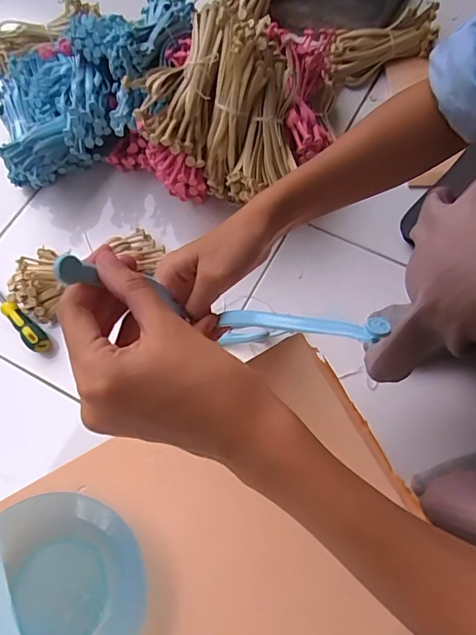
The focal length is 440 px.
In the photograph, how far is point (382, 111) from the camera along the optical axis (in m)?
0.359

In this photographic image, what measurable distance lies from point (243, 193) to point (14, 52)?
52.7 centimetres

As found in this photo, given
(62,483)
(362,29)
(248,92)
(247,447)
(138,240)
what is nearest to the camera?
(247,447)

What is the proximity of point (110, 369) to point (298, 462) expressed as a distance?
0.299ft

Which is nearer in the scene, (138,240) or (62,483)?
(62,483)

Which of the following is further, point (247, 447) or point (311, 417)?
point (311, 417)

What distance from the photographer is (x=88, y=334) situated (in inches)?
7.80

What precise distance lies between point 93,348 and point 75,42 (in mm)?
614

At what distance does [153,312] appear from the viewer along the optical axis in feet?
0.682

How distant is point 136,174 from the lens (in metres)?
0.771

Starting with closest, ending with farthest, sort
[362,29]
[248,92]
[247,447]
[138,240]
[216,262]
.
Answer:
[247,447] → [216,262] → [248,92] → [138,240] → [362,29]

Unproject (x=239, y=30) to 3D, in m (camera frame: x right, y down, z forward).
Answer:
(0.003, -0.341, 0.537)

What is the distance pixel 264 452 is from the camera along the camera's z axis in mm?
197

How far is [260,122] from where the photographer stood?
1.962 ft

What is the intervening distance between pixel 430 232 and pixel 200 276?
164 mm

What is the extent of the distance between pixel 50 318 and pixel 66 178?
23.9cm

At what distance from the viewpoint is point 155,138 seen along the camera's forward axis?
0.572m

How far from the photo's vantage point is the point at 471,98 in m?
0.314

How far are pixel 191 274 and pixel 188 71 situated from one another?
39.5cm

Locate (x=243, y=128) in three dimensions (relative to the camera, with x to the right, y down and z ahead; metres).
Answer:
(0.008, -0.250, 0.595)

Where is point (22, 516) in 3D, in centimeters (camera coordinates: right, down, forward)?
(-15.2, 14.1, 31.5)

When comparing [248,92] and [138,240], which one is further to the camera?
[138,240]

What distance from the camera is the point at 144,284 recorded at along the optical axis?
213mm
